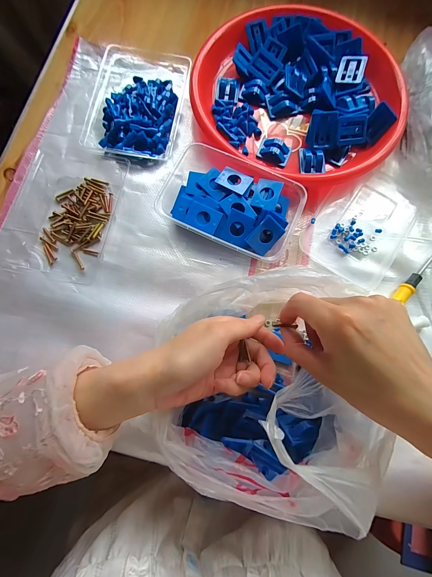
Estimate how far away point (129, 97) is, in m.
0.358
